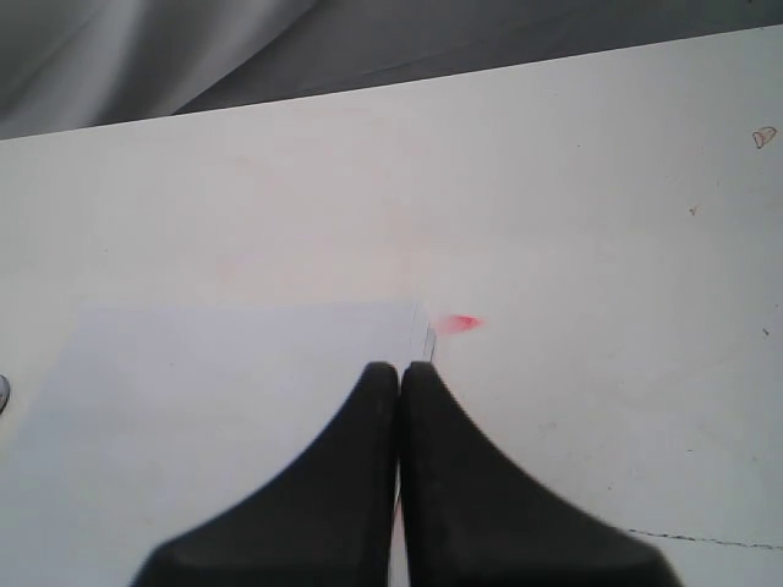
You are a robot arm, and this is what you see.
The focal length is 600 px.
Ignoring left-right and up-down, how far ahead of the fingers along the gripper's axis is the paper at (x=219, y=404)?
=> That'd be 10.8 in.
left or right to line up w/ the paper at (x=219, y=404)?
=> Confirmed: left.
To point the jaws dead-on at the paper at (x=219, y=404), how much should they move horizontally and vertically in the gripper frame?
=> Shift 4.8 in left and 6.6 in down.
